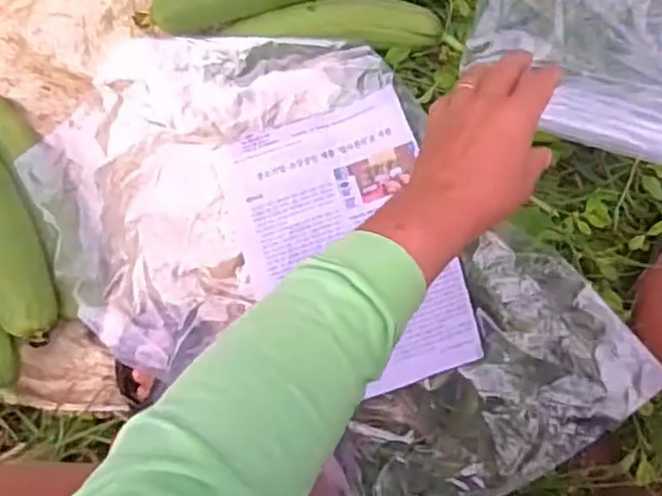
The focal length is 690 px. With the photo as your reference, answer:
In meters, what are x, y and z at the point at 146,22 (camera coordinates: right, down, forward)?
(-0.178, -0.223, 0.689)

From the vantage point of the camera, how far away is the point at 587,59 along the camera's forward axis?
0.612 meters

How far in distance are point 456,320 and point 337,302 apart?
0.269 m

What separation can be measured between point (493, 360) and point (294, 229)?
0.226 metres

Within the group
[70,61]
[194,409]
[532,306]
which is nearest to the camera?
[194,409]

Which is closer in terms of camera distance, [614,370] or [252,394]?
[252,394]

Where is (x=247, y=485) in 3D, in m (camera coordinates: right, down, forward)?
(-0.034, 0.101, 0.306)

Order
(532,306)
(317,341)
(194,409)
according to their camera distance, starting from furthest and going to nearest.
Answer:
(532,306) > (317,341) > (194,409)

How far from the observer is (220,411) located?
30.5 centimetres

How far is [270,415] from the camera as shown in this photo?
1.036 ft

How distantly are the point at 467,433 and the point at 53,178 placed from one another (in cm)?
48.7

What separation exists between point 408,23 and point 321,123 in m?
0.130

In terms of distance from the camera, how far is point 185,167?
0.705 metres

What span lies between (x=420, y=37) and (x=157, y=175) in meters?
0.300

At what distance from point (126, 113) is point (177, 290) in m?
0.190

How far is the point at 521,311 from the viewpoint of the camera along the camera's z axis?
585mm

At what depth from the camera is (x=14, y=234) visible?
0.712 metres

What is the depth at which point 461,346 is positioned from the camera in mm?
599

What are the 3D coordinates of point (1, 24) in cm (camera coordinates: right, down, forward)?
(-33.2, -23.0, 73.3)

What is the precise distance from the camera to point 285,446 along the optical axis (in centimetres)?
32.0

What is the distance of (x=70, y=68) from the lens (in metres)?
0.726

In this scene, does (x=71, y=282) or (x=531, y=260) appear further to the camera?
(x=71, y=282)
